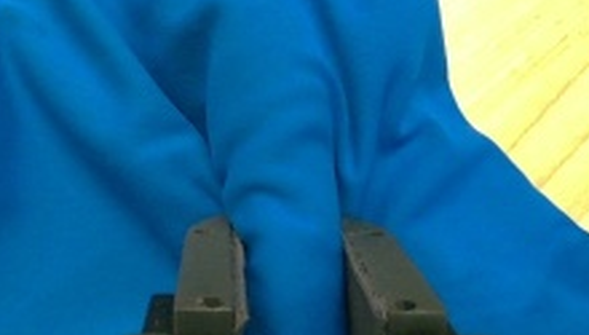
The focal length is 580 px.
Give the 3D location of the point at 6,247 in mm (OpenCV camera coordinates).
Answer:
(-50, 14, 96)

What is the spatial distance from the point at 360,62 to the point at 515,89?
4.4 cm

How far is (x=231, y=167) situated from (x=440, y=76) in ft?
0.184

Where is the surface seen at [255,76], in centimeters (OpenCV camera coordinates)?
(-0.8, -1.7, 11.5)

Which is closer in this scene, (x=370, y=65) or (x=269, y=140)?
(x=269, y=140)

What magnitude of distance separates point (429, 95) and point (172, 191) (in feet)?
0.200

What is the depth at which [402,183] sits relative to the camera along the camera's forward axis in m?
0.119

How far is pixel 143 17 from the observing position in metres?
0.129

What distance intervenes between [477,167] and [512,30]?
0.168 feet

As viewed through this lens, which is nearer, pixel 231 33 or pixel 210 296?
pixel 210 296

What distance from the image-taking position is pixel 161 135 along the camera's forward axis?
114 millimetres

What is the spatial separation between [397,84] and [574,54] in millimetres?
55

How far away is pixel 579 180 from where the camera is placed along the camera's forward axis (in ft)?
0.459

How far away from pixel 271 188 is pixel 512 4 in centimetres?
9.5

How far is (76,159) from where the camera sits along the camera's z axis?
0.111 meters

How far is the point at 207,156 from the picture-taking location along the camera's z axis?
0.114m

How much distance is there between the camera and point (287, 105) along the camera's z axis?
110mm

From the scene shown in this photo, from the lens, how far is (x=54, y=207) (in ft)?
0.341

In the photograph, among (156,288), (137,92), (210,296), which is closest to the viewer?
(210,296)

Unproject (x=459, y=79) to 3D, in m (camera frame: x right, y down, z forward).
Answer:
(0.037, -0.020, 0.139)

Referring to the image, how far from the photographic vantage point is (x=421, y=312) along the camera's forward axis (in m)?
0.075

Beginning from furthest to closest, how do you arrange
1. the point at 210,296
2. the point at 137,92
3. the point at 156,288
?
the point at 137,92 → the point at 156,288 → the point at 210,296
